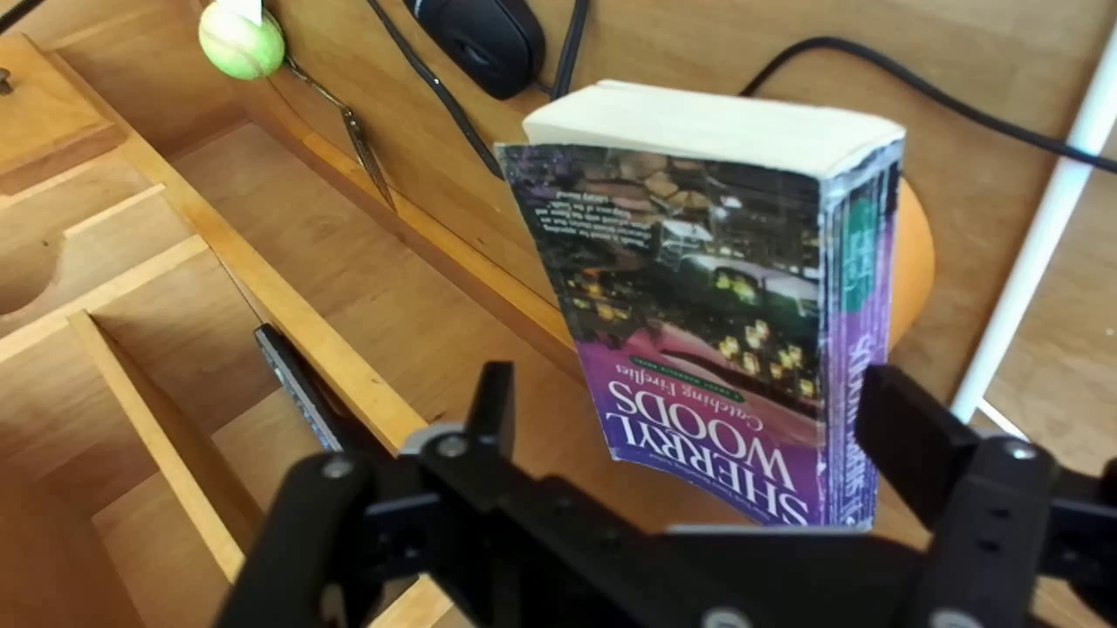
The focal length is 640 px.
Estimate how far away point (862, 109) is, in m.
0.21
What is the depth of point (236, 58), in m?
0.51
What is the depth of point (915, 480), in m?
0.13
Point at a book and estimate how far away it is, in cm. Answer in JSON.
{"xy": [708, 201], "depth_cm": 16.7}
